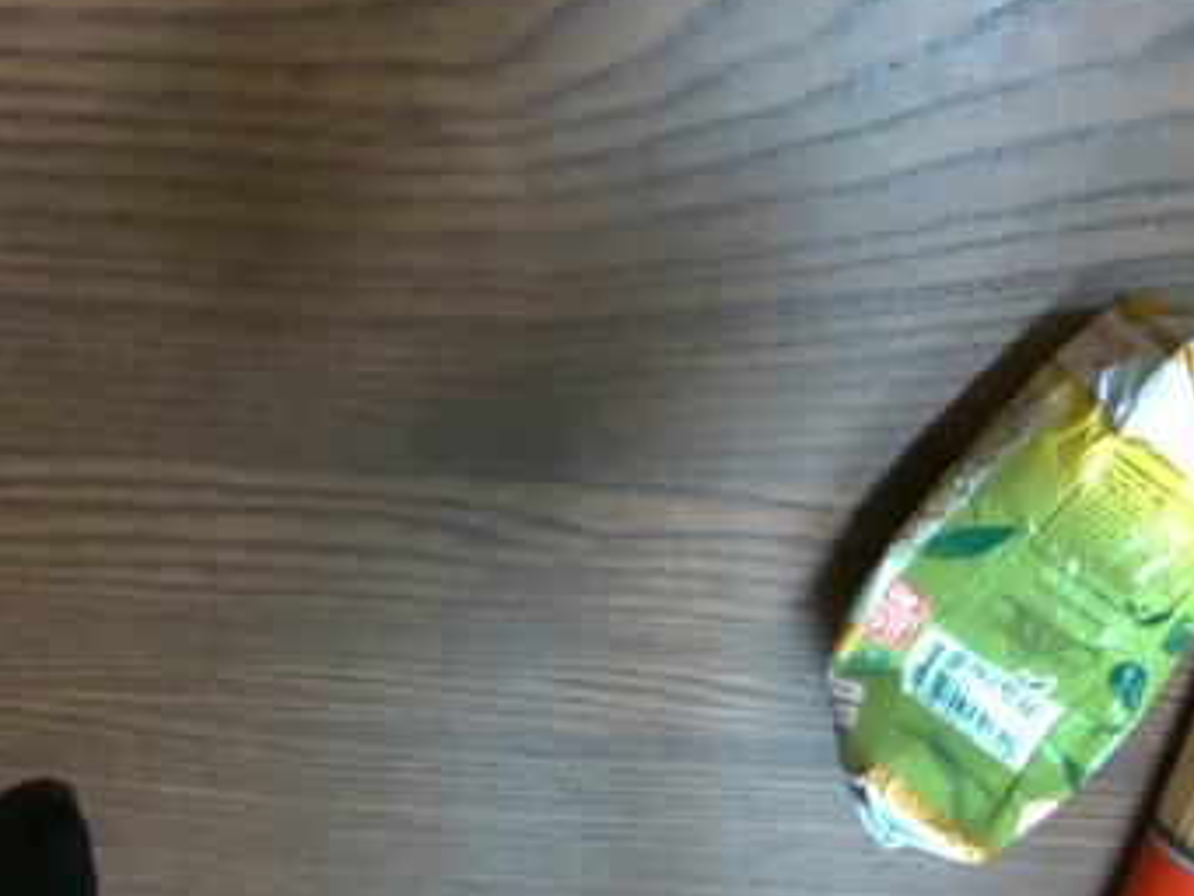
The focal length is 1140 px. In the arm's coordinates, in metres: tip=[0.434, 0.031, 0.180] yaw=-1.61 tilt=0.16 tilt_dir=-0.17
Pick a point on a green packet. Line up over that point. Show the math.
Green packet: at (1066, 558)
Spot straight below the gripper: (651, 353)
Error right in the picture ≈ 0.089 m
Error up in the picture ≈ -0.034 m
Picture right, in the arm's axes = (cos(yaw), sin(yaw)) = (cos(-1.61), sin(-1.61)) = (-0.039, -0.999)
Picture up, in the arm's axes = (-sin(yaw), cos(yaw)) = (0.999, -0.039)
Move = error right · picture right + error up · picture up = 0.089 · (-0.039, -0.999) + (-0.034) · (0.999, -0.039) = (-0.037, -0.088) m
Target = tip + move = (0.434, 0.031) + (-0.037, -0.088) = (0.397, -0.057) m
Length of the move = √((-0.037)² + (-0.088)²) = 0.095 m
Already lined up (within 0.02 m)? 0.095 ≥ 0.02, so no
